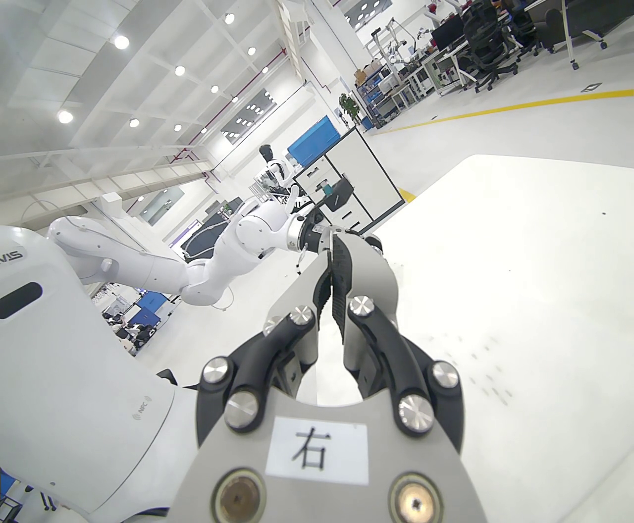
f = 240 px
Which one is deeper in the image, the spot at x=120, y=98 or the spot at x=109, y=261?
the spot at x=120, y=98
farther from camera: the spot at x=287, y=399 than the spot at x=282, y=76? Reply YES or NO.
NO
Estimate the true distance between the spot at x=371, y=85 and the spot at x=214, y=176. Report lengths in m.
4.39 metres
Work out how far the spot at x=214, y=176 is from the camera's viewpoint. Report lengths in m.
6.15 metres
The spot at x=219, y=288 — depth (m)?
0.57 metres
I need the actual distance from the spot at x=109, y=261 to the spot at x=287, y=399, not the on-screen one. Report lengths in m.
0.56 metres
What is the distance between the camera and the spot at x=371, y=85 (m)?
5.15 metres
